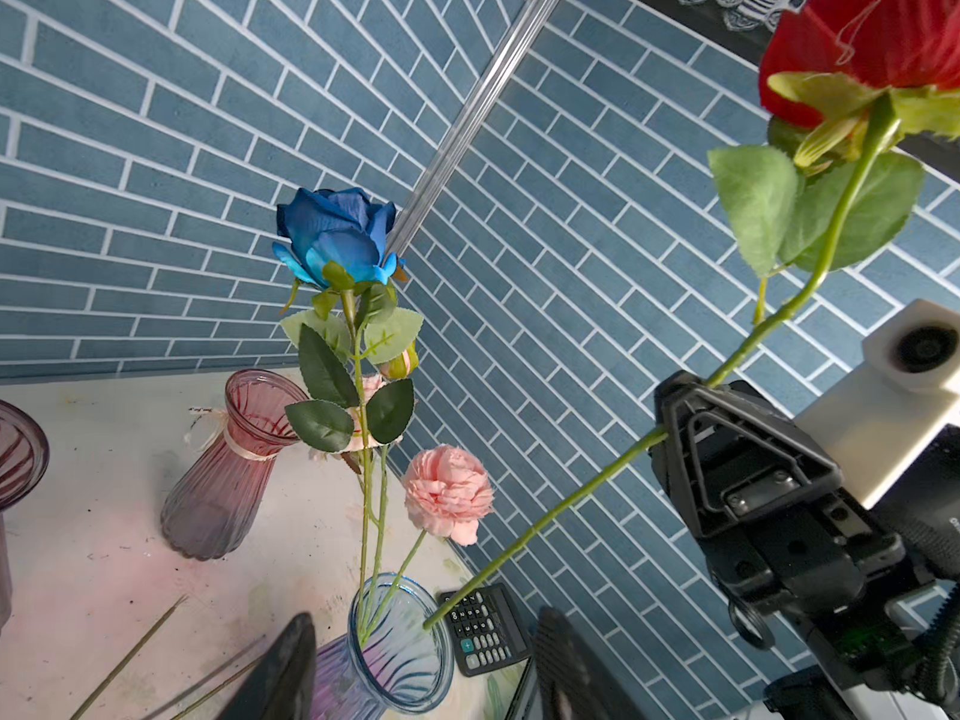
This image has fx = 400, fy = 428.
The pink bloom at <446, 492> is located 21 cm from the end effector's fingertips.
